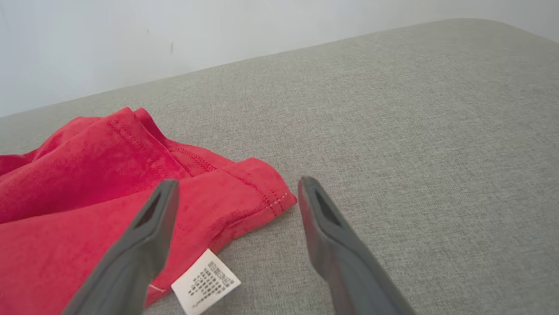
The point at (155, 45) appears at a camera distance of 559 millimeters.
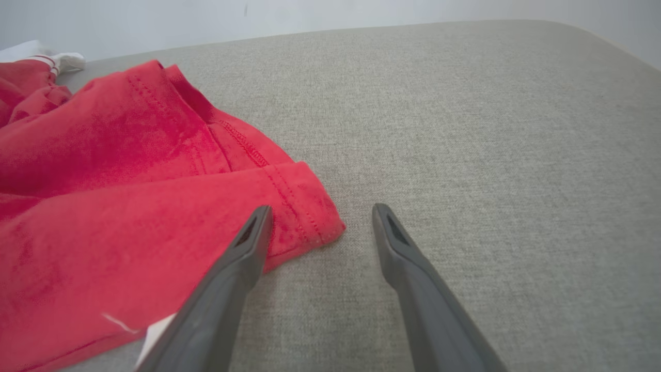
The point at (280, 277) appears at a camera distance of 110 millimeters.
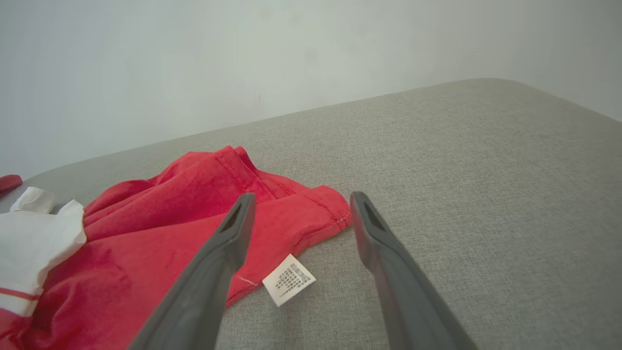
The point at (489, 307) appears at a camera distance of 134 millimeters.
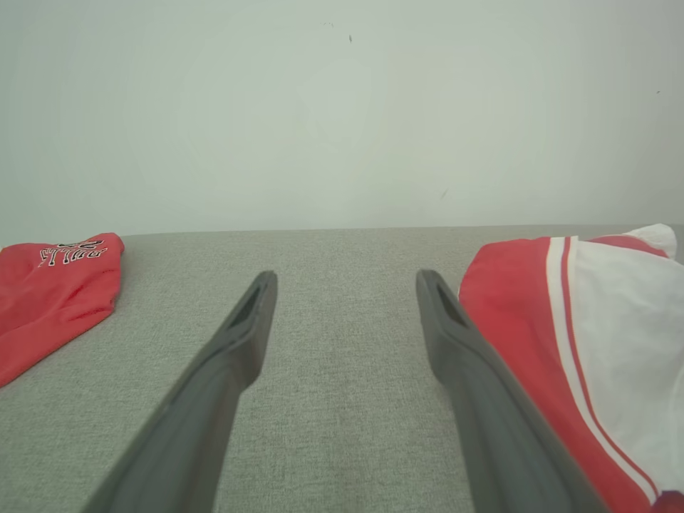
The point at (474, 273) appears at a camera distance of 277 millimeters.
